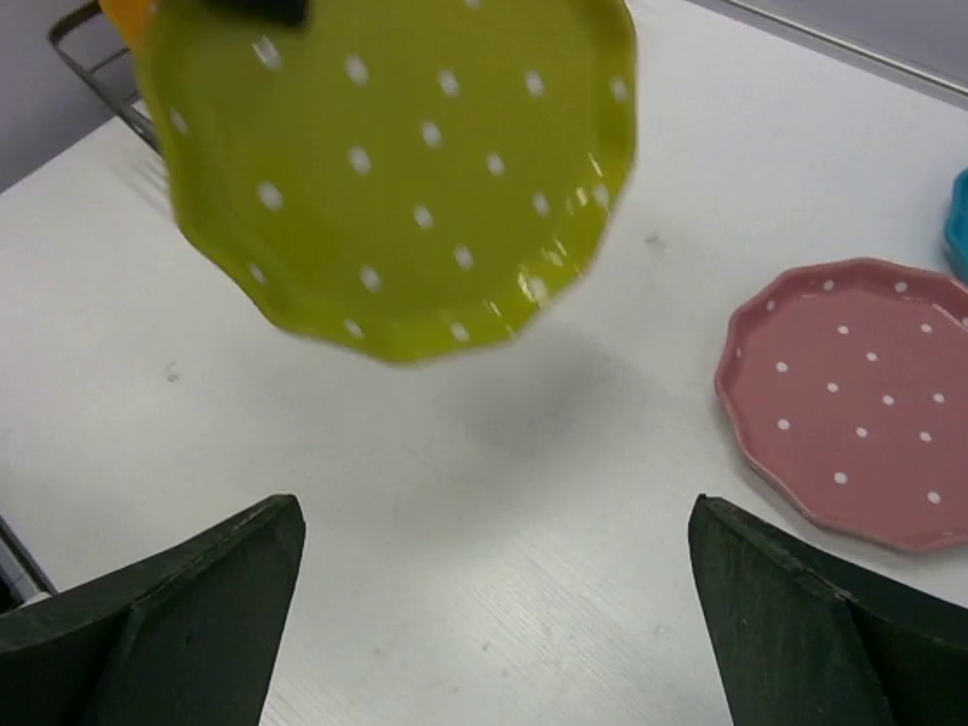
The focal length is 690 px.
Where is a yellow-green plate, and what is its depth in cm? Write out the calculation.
Location: (390, 164)
Endpoints: (169, 182), (628, 182)
Size in the image = 628 - 169 = 459 px
Physical size: about 18.5 cm
Depth = focal length * physical size / size in the image = 690 * 18.5 / 459 = 27.8 cm
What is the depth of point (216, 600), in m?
0.106
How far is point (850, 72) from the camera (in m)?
0.552
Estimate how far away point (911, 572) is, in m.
0.365
